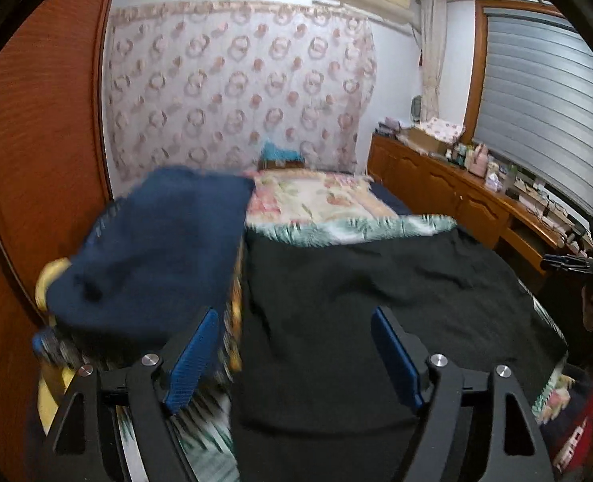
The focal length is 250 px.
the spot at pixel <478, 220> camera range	118.9 centimetres.
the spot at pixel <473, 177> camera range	131.2 centimetres.
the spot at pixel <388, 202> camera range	126.0 centimetres.
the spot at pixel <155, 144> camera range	162.8 centimetres.
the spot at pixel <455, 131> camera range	152.4 centimetres.
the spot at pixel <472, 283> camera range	31.6 centimetres.
